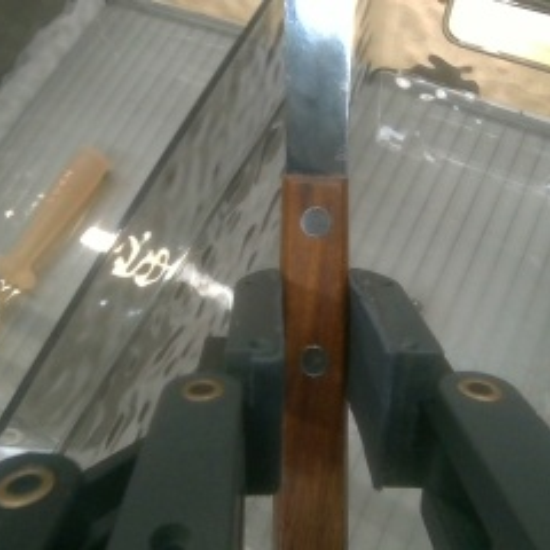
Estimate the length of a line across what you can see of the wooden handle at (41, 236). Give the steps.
True size ≈ 7.9 cm
Edge pixels: (8, 280), (104, 158)
Size in pixels = √((104 - 8)² + (280 - 158)²) = 155 px
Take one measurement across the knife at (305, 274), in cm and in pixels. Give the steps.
True size ≈ 1.1 cm
Edge pixels: (282, 274), (346, 275)
Size in pixels = √((346 - 282)² + (275 - 274)²) = 64 px
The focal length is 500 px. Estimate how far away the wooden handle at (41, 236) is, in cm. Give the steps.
Distance = focal length × true size / size in pixels = 500 × 7.9 / 155 = 25.5 cm
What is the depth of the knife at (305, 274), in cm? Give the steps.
Distance = focal length × true size / size in pixels = 500 × 1.1 / 64 = 8.6 cm
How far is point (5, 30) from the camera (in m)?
0.27
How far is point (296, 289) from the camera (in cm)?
8.3
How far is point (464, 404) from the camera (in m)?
0.06
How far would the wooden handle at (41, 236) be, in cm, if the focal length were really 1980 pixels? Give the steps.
Distance = focal length × true size / size in pixels = 1980 × 7.9 / 155 = 100.9 cm
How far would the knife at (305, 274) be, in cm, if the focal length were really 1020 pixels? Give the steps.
Distance = focal length × true size / size in pixels = 1020 × 1.1 / 64 = 17.5 cm
